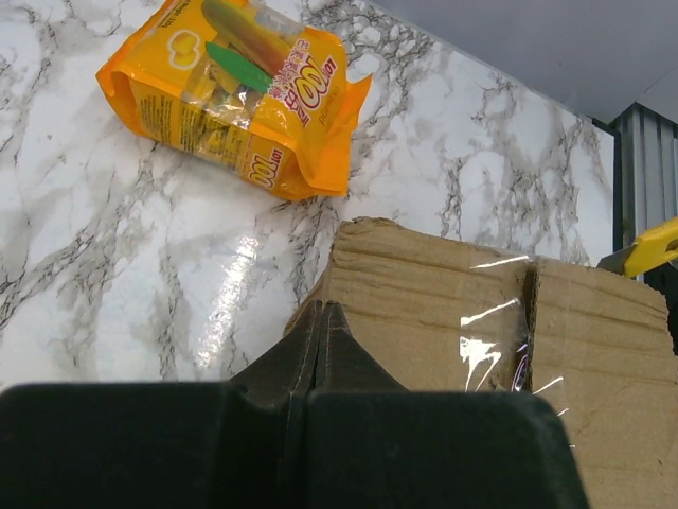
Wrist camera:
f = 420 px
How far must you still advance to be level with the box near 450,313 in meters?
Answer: 0.006
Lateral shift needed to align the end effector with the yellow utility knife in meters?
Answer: right by 0.145
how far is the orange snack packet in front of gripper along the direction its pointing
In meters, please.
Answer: 0.200
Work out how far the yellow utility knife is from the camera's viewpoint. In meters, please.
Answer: 0.181
